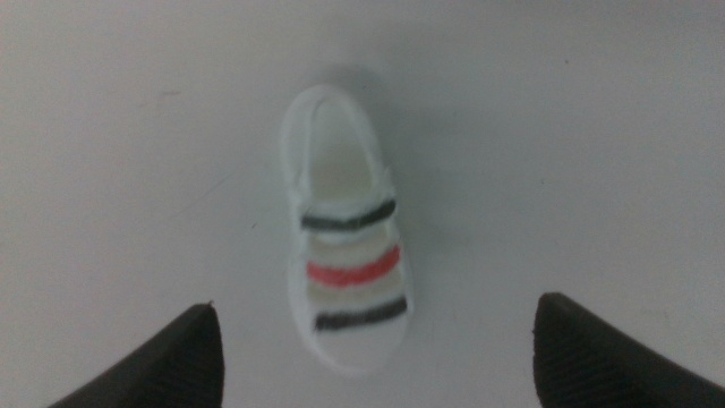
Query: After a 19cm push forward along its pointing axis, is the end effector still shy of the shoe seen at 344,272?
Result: no
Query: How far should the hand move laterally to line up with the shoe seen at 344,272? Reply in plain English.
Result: 1.3cm to the left, more or less.
